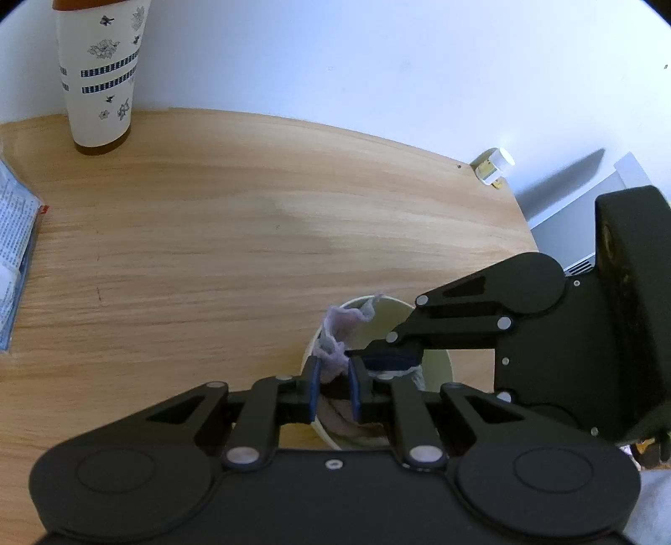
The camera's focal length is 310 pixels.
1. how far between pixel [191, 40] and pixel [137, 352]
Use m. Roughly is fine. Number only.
0.29
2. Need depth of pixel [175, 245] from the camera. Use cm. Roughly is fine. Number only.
23
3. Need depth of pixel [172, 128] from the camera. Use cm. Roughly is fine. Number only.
27
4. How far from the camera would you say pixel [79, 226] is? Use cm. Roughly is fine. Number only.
20
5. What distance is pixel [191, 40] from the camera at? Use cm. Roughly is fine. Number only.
21
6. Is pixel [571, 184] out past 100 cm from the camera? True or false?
False
